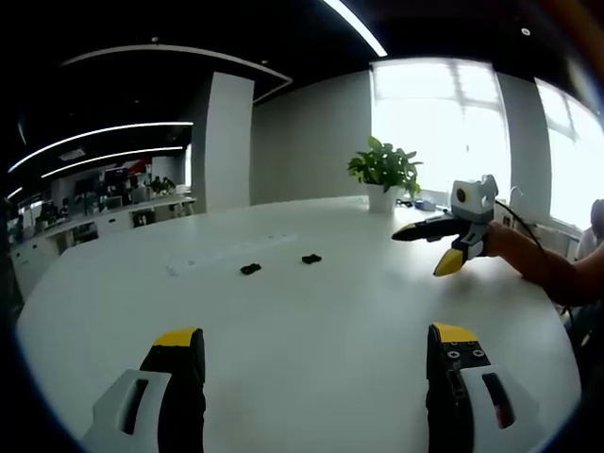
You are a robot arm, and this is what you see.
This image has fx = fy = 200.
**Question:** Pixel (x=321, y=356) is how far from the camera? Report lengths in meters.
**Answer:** 0.15

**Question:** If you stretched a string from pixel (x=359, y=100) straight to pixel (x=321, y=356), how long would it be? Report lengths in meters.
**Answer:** 2.84

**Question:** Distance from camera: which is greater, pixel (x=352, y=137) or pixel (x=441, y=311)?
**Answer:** pixel (x=352, y=137)

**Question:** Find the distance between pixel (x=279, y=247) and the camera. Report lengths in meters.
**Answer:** 0.40

